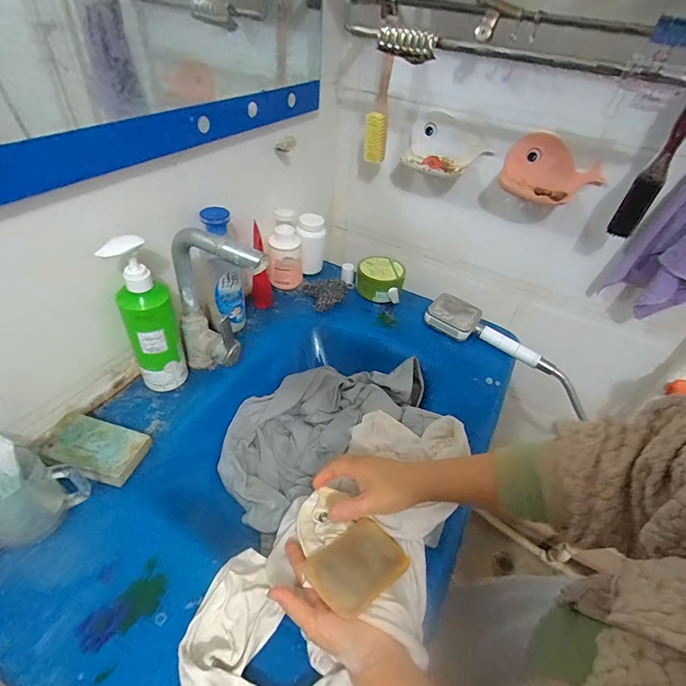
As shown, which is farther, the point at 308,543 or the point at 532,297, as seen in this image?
the point at 532,297

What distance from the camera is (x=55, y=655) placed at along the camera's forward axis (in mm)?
364

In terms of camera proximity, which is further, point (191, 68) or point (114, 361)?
point (191, 68)

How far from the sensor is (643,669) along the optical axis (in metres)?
0.21

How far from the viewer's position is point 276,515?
54.4 cm

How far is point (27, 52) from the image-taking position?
971mm

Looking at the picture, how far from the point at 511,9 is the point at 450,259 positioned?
0.42m

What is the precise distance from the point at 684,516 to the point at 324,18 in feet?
2.75

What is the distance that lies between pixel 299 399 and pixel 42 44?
45.19 inches

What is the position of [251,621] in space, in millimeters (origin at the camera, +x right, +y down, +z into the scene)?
(-92, 280, 389)

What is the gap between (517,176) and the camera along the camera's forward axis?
695 millimetres

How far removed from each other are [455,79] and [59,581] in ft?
2.90

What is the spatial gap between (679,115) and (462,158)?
312mm

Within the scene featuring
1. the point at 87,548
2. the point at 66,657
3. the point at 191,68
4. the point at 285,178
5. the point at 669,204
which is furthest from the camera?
the point at 191,68

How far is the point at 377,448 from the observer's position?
54.9 centimetres

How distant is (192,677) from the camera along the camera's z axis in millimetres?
333

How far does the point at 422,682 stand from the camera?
330 mm

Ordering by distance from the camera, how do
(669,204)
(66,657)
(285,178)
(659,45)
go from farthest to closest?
(285,178), (669,204), (659,45), (66,657)

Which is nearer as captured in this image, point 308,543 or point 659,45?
point 308,543

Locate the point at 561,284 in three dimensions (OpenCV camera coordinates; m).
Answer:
(0.428, -0.115, 0.758)

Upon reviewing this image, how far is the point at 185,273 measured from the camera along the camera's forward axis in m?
0.53

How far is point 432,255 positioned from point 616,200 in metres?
0.34

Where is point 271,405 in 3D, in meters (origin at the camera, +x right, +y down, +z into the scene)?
(-0.125, 0.108, 0.675)
